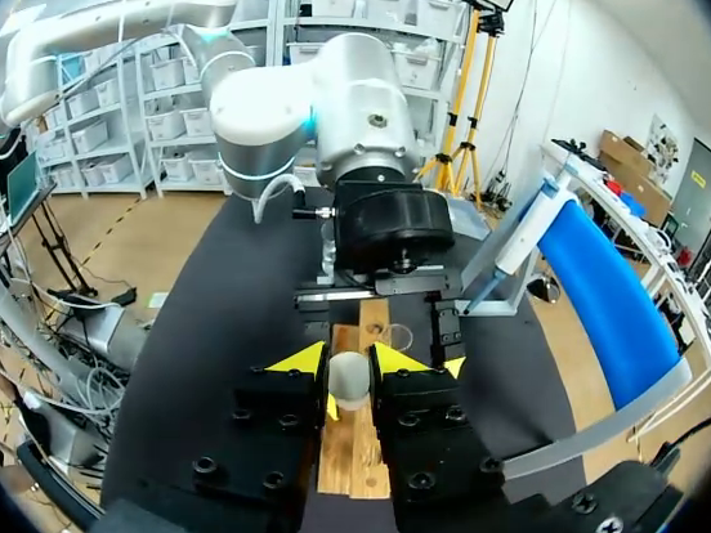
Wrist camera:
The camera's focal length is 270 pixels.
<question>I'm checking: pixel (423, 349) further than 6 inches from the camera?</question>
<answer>Yes.</answer>
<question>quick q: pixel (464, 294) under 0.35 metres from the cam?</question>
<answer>No.</answer>
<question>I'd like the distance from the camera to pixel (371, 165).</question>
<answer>The estimated depth of pixel (371, 165) from the camera is 201 millimetres.</answer>
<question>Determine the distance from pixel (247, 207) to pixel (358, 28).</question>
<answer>The direct distance between pixel (247, 207) and pixel (358, 28) works out to 1798 millimetres.</answer>
